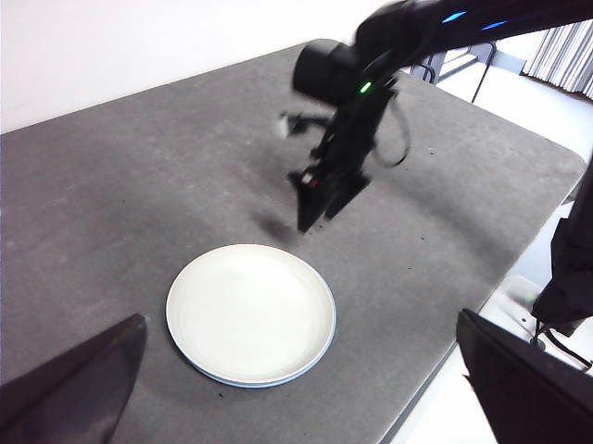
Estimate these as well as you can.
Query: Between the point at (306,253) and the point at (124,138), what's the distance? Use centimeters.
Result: 42.1 centimeters
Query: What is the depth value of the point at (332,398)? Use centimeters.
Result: 47.9 centimeters
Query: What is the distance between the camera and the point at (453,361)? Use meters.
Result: 0.533 meters
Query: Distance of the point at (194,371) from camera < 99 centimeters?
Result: Yep
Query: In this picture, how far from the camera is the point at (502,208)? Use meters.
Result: 0.766 meters
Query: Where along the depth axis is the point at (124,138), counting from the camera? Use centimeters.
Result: 78.2 centimeters
